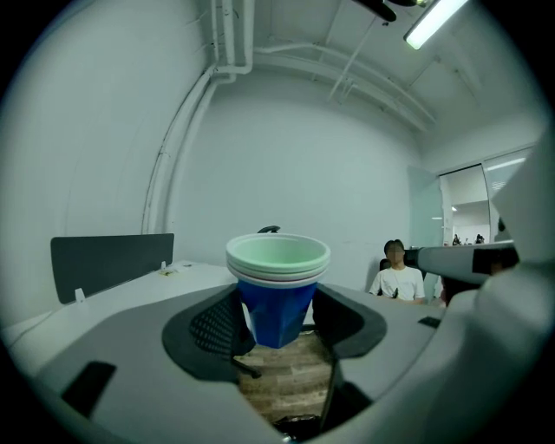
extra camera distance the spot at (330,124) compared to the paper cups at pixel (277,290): 1.29 m.
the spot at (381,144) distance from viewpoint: 1.45 m.
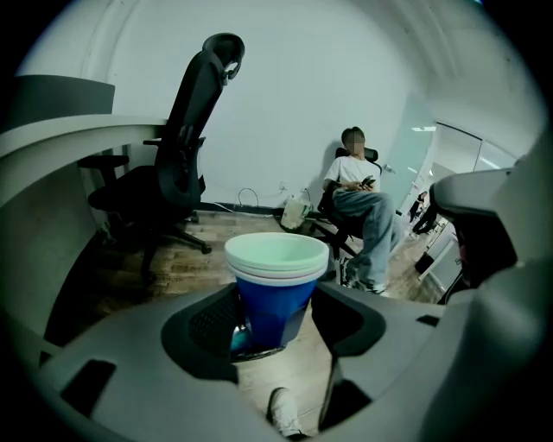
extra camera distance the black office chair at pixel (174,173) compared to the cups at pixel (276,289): 0.39 m.
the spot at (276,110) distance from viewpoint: 0.85 m.
